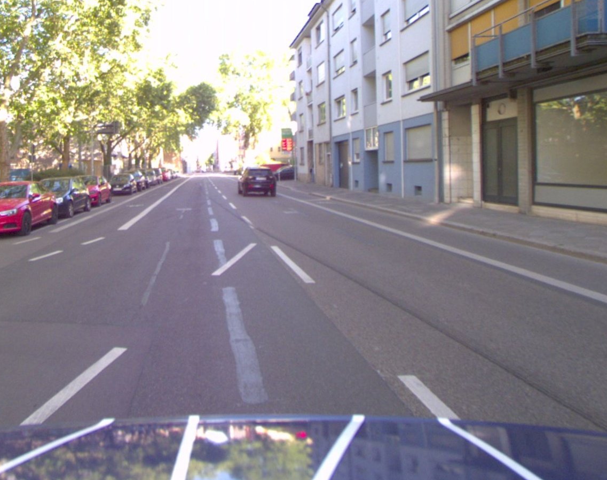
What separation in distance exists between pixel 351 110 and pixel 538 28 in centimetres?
1786

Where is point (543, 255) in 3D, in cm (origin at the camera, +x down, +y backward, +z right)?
(18, -1037, 423)

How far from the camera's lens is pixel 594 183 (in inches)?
580

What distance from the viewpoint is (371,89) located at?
87.4 ft

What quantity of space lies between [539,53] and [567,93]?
2.07 meters

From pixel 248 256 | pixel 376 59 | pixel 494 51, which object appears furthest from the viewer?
pixel 376 59

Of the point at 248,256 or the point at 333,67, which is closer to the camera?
the point at 248,256

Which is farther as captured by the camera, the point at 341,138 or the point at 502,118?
the point at 341,138

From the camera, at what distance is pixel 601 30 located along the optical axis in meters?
10.1

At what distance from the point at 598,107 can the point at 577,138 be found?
3.08 ft

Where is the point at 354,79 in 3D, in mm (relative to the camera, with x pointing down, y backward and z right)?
(-9117, -27832, 2634)

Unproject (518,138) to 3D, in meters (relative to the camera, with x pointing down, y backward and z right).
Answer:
(-2.91, -14.88, 5.67)

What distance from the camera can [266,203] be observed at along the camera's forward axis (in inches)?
858

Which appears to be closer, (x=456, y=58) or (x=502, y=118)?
(x=502, y=118)

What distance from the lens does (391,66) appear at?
2252 cm

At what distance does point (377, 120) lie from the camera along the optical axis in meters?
25.0

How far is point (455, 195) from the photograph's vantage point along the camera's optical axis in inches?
726

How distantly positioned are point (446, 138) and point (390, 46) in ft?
21.6

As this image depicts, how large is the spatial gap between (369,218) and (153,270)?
385 inches

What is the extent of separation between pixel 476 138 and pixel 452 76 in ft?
8.99

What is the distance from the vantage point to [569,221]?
13.4m

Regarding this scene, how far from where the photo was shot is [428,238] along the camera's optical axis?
12263 mm

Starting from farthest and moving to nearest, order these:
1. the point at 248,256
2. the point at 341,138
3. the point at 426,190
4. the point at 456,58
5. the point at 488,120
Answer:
the point at 341,138, the point at 426,190, the point at 456,58, the point at 488,120, the point at 248,256
